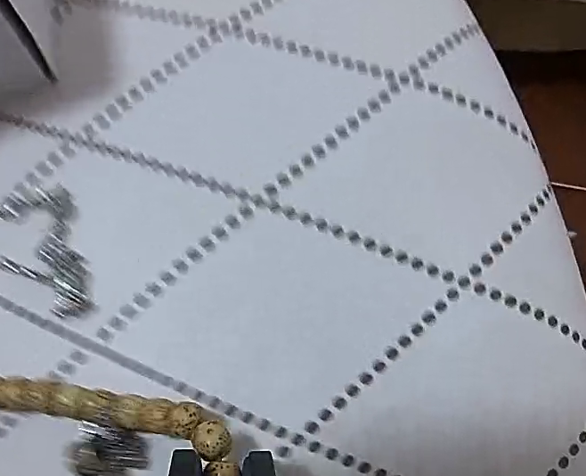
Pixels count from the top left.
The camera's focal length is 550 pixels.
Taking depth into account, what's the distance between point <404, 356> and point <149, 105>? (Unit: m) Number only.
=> 0.11
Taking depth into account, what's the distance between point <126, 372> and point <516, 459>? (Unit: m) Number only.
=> 0.11
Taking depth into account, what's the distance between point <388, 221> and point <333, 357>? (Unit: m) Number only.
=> 0.04
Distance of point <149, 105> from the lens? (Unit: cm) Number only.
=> 17
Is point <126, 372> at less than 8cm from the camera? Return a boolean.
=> False
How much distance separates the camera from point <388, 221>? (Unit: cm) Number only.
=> 15
